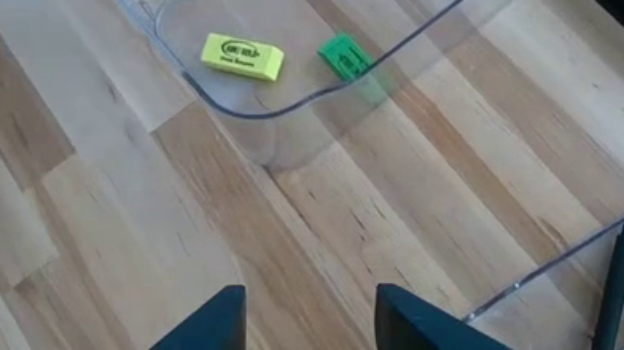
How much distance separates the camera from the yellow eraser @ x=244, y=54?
approx. 33.1 centimeters
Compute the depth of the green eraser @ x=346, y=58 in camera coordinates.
approx. 33.1 centimeters
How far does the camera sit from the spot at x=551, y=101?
approx. 33.1 centimeters
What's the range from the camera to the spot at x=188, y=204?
approx. 31.2 centimeters
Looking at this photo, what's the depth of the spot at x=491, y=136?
approx. 32.5 centimeters
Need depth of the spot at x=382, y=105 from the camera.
approx. 33.1 centimeters
